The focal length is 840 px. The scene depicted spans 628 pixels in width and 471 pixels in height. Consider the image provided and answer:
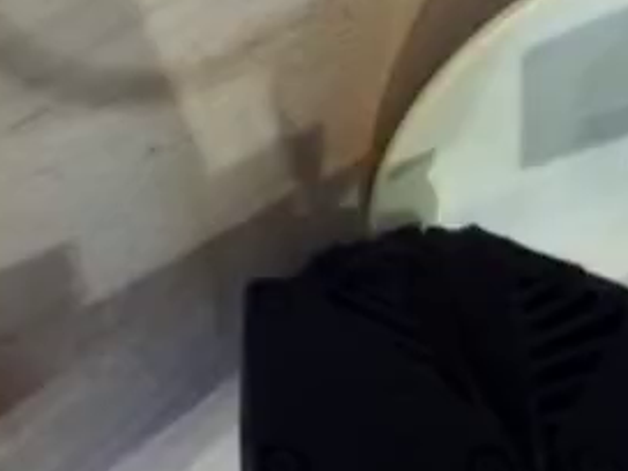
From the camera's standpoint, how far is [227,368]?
7.14 inches

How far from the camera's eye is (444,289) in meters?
0.172

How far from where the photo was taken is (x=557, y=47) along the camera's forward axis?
0.186 m

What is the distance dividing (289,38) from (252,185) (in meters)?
0.029

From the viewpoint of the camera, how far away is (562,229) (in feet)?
0.717

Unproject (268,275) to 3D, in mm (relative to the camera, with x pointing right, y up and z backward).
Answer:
(-10, -8, -179)

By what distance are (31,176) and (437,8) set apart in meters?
0.106

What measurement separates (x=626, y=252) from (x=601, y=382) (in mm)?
88

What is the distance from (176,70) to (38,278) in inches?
1.56

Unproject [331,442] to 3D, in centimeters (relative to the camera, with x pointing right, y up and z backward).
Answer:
(0.2, -3.2, -13.4)

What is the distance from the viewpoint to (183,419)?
0.176 meters

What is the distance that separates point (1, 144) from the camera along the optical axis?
11.2 cm

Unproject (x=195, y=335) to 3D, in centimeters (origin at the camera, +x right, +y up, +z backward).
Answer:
(-2.4, -2.0, -16.7)

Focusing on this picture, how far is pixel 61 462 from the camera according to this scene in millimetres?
150

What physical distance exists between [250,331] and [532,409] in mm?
49

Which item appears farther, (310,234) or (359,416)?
(310,234)

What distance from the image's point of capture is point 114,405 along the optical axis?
0.156 metres

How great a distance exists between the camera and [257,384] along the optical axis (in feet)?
0.470

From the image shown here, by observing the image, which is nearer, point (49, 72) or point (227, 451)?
point (49, 72)

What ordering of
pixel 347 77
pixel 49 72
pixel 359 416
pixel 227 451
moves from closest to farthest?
pixel 49 72 → pixel 359 416 → pixel 347 77 → pixel 227 451

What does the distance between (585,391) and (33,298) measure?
0.301ft

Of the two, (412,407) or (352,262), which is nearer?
(412,407)

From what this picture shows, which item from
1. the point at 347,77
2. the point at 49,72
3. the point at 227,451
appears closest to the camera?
the point at 49,72
